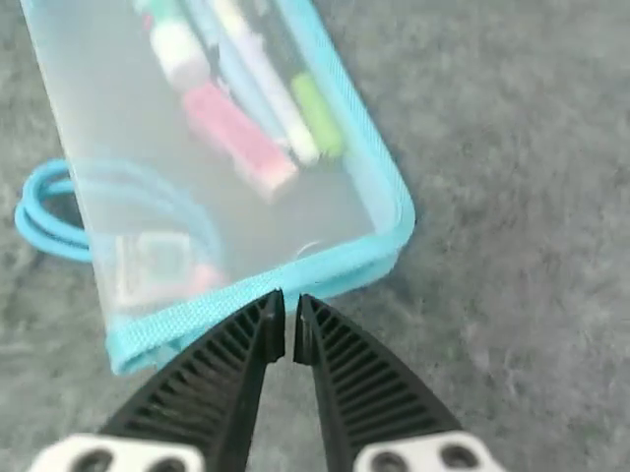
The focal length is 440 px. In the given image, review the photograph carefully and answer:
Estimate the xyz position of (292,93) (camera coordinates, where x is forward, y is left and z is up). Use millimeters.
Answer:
(216, 16, 69)

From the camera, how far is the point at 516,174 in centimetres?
21.8

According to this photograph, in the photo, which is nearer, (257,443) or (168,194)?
(257,443)

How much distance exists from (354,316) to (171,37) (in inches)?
6.35

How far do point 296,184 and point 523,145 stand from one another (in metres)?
0.12

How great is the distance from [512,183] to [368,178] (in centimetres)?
7.2

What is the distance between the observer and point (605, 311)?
20.1cm

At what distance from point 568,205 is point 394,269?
0.10 m

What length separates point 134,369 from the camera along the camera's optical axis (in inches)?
6.60

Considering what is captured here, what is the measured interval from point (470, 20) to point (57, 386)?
26.4 centimetres

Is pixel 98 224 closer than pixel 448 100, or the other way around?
pixel 98 224

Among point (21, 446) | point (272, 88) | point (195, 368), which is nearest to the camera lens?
point (195, 368)

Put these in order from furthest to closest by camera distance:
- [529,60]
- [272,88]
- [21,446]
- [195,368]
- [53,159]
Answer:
1. [529,60]
2. [272,88]
3. [53,159]
4. [21,446]
5. [195,368]

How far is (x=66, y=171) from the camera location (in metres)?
0.19

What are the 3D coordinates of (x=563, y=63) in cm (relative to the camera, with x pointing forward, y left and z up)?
(24.4, -13.1, 9.5)

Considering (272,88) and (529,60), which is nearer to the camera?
(272,88)

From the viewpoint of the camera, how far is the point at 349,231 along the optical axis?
198mm

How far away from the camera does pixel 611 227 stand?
0.707 feet

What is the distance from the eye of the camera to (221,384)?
0.09 m

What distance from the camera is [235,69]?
0.22 meters

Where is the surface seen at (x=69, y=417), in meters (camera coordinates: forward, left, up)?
(0.164, 0.094, -0.067)

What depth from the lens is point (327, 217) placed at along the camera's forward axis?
0.20 meters

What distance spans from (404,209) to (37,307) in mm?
153
